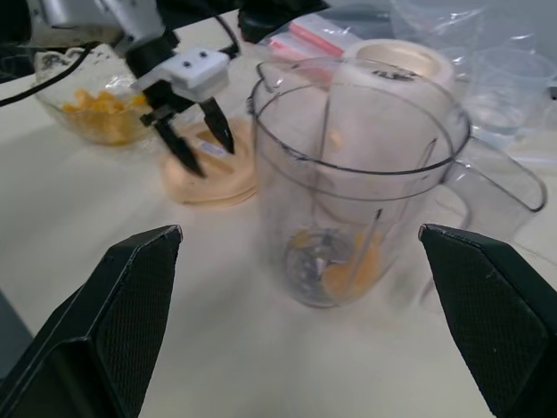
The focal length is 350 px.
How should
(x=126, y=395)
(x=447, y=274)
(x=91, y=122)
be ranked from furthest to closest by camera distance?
(x=91, y=122)
(x=447, y=274)
(x=126, y=395)

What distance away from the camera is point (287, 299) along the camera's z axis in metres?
0.31

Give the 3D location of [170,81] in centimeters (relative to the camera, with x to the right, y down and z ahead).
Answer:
(-8.6, -10.2, 28.2)

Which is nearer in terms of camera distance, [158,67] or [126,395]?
[126,395]

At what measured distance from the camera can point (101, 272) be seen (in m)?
0.07

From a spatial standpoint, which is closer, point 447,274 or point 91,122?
point 447,274

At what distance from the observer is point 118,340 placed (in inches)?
2.42

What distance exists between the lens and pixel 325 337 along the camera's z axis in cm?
28.8

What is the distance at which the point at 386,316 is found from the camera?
30.1cm

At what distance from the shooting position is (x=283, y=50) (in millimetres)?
618

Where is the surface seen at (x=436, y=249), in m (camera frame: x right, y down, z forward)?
(0.042, 0.011, 0.094)

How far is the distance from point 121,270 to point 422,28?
0.68m

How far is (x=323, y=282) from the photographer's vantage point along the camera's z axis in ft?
1.02

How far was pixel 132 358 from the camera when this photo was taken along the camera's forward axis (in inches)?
2.58

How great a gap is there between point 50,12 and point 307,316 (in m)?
0.29

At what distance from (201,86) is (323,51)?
377 mm

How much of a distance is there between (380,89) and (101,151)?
0.35m
